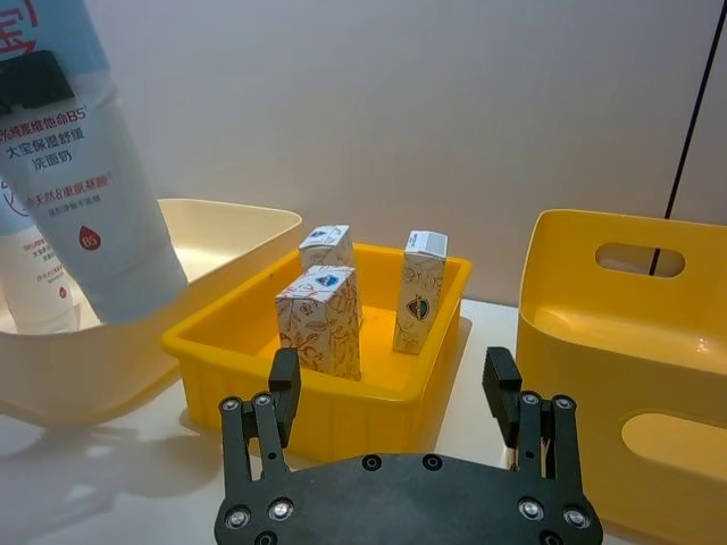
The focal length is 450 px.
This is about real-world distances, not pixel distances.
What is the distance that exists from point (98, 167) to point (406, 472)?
0.181m

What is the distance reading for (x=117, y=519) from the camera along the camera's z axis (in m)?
0.253

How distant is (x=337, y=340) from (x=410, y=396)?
0.265 feet

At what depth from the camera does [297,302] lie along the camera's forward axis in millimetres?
286

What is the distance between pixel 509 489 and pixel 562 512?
0.043ft

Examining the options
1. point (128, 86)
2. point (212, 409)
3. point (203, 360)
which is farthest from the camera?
point (128, 86)

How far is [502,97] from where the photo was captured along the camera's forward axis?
0.445 metres

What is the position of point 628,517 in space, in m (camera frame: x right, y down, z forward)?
(0.145, 0.135, 0.244)

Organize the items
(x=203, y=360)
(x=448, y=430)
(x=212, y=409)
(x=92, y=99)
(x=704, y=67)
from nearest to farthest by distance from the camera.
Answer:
1. (x=92, y=99)
2. (x=203, y=360)
3. (x=212, y=409)
4. (x=448, y=430)
5. (x=704, y=67)

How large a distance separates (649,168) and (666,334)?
169mm

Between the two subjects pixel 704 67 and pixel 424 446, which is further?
pixel 704 67

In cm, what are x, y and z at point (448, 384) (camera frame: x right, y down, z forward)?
(7.0, 9.4, 37.6)

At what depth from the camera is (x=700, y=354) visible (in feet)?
1.395

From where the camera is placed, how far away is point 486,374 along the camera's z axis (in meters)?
0.167

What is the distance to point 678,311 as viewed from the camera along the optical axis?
44.7cm

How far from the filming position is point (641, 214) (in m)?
0.438

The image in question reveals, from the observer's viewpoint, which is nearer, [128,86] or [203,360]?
[203,360]

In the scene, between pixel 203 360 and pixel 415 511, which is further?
pixel 203 360

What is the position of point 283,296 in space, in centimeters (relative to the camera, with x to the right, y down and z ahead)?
(-5.3, 1.6, 28.9)

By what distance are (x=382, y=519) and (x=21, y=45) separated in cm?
21.8

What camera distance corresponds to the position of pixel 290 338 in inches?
11.74

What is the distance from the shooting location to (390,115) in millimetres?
489

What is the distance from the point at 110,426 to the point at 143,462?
0.049 metres
